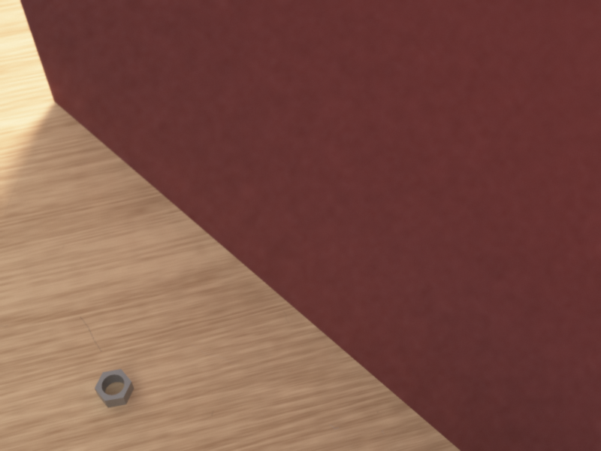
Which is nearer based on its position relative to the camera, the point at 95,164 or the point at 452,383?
the point at 452,383

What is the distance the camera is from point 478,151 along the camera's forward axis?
17.5 centimetres

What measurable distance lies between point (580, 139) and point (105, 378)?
0.572ft

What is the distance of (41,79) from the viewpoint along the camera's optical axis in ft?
1.18

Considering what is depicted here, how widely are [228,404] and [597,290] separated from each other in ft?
0.45

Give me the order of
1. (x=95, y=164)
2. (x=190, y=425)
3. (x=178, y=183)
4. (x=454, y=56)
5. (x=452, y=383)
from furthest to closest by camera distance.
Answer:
1. (x=95, y=164)
2. (x=178, y=183)
3. (x=190, y=425)
4. (x=452, y=383)
5. (x=454, y=56)

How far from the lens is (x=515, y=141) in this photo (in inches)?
6.51

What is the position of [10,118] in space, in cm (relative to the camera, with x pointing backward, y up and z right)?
(-34.8, 4.1, -11.0)

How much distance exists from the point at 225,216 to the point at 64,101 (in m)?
0.09

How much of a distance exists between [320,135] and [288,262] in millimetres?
70

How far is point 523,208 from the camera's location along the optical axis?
0.17 m

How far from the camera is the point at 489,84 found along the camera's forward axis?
161mm

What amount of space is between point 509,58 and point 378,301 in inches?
4.19

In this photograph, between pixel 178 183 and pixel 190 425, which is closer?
pixel 190 425

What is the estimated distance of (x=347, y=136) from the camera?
208 millimetres

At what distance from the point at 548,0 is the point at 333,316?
15.3 centimetres

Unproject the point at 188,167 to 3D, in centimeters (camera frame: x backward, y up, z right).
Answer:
(-29.0, 1.8, -3.5)

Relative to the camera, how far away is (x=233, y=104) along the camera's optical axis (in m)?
0.24

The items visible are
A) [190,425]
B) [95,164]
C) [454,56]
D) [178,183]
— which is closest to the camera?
[454,56]

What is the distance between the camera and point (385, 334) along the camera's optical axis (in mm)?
257

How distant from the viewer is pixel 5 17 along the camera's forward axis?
0.38 metres

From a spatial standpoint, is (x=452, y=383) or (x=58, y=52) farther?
(x=58, y=52)

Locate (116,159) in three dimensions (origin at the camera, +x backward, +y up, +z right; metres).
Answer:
(-0.335, 0.024, -0.067)
